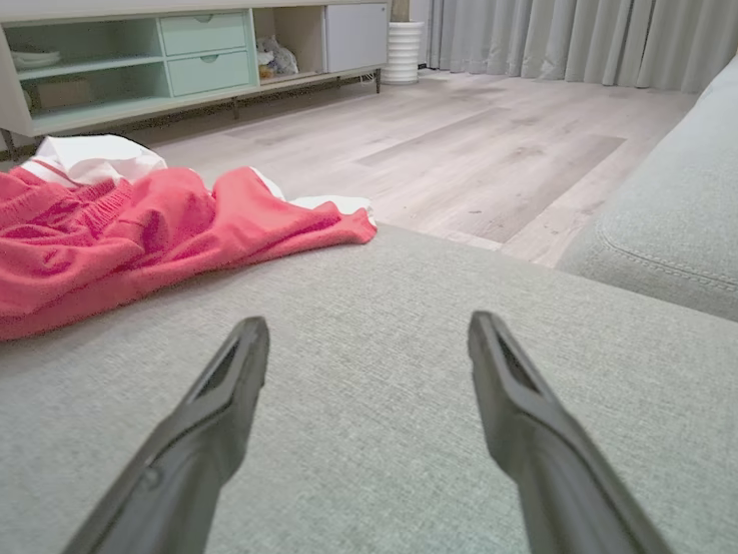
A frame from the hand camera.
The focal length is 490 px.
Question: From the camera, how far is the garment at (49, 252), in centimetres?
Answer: 24.1 cm

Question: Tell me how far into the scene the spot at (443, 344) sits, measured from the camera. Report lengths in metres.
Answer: 0.242 m

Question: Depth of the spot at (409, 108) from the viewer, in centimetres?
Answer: 262.9 cm

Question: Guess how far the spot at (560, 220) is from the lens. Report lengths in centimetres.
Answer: 131.6 cm

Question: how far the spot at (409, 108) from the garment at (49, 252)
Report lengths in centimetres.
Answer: 256.8 cm

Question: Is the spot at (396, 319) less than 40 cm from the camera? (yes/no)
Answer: Yes

